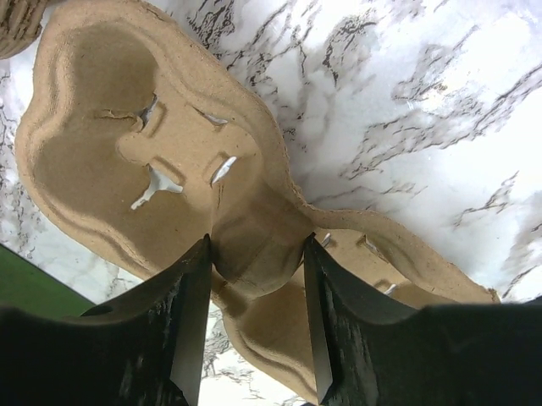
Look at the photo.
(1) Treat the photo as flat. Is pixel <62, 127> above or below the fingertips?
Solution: Above.
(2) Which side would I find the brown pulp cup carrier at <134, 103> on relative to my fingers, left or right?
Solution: left
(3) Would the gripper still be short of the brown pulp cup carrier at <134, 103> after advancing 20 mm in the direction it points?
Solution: Yes.
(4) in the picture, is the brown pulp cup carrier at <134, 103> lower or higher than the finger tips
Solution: Higher.
